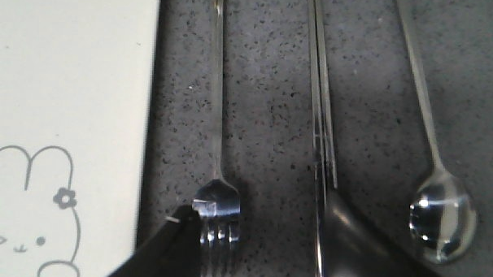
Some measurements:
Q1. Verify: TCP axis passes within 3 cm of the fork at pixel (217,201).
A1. No.

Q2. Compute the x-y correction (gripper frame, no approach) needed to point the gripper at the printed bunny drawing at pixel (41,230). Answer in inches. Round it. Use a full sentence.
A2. In gripper coordinates, pointing the fingers straight at the printed bunny drawing at pixel (41,230) calls for a shift of 5 in to the left and 2 in down.

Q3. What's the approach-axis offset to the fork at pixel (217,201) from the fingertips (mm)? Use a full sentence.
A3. The axial distance from the jaws to the fork at pixel (217,201) is 81 mm.

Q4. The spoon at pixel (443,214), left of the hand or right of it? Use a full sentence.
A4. Compared with the jaws, the spoon at pixel (443,214) is off to the right.

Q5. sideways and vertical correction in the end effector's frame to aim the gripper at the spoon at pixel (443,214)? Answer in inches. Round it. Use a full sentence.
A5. To line the gripper up with the spoon at pixel (443,214) in its own frame, it should move 4 in to the right and 2 in down.

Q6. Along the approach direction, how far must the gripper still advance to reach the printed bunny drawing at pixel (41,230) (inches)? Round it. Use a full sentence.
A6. In the pointing direction, the distance still to close between the jaws and the printed bunny drawing at pixel (41,230) is 3 in.

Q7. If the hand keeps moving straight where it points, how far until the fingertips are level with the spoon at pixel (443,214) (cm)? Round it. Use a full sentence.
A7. In the gripper's forward direction, the gap from the tips to the spoon at pixel (443,214) measures 9 cm.

